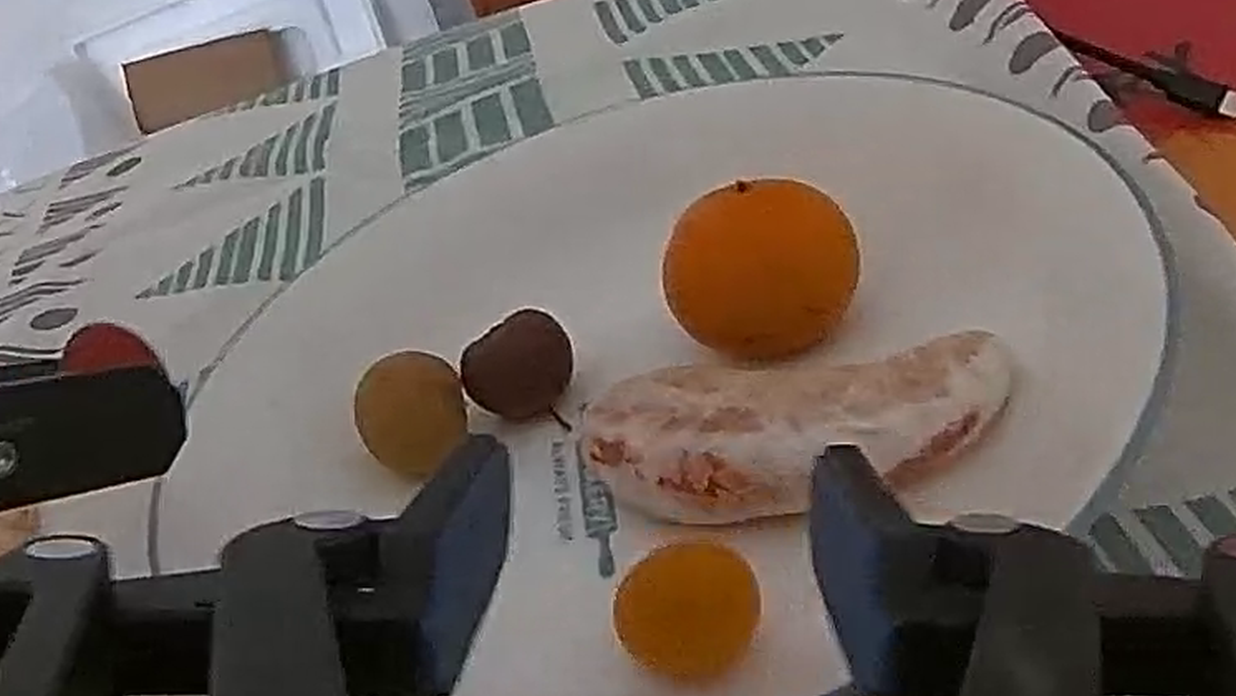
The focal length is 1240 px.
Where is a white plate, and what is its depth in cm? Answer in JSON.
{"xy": [991, 217], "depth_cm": 25.8}
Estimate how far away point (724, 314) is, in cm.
26.6
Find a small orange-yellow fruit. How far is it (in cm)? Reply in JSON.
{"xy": [686, 607], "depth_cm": 19.1}
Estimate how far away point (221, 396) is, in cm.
26.5
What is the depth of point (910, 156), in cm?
28.2
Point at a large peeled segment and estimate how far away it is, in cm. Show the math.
Location: (696, 441)
Opposite edges: (586, 459), (1001, 409)
Apparent size = sqrt((1001 - 586)^2 + (459 - 409)^2) = 418 px
Actual size: about 8.0 cm
Depth = focal length * actual size / apparent size = 1240 * 8.0 / 418 = 23.7 cm
